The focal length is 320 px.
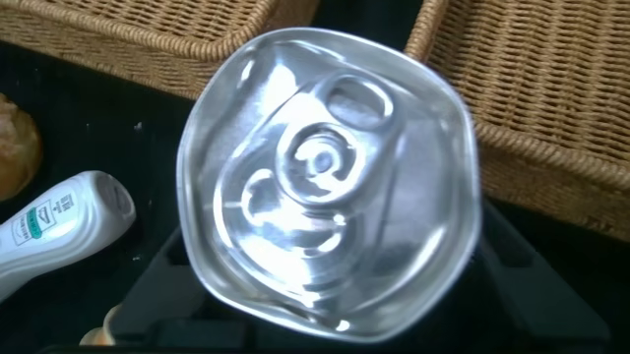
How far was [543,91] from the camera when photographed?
0.200m

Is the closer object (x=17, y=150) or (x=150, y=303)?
(x=150, y=303)

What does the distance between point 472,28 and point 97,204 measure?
0.856 feet

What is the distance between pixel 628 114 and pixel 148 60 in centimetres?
28.7

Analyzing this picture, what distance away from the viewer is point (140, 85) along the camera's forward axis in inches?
9.16

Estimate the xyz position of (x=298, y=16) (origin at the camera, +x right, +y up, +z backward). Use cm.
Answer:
(-0.9, 10.8, -20.9)

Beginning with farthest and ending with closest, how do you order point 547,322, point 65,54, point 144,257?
1. point 65,54
2. point 144,257
3. point 547,322

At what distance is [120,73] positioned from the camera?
0.223 metres

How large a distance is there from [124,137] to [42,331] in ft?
0.428

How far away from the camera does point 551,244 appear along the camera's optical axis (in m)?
0.181

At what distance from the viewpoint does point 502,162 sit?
0.146 m

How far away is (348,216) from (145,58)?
0.550 ft

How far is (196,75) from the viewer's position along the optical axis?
180 mm

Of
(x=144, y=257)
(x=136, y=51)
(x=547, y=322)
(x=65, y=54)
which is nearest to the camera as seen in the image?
(x=547, y=322)

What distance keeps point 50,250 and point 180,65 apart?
4.88 inches

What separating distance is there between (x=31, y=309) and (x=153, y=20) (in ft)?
0.684

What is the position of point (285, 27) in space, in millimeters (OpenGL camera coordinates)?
(-16, 94, -194)

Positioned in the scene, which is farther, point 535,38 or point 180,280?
point 535,38

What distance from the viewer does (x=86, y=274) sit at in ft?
0.653

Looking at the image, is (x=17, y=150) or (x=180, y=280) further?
(x=17, y=150)

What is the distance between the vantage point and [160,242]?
0.200 meters

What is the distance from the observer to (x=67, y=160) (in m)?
0.224

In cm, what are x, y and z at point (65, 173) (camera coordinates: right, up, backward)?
(-17.3, 0.5, -22.1)
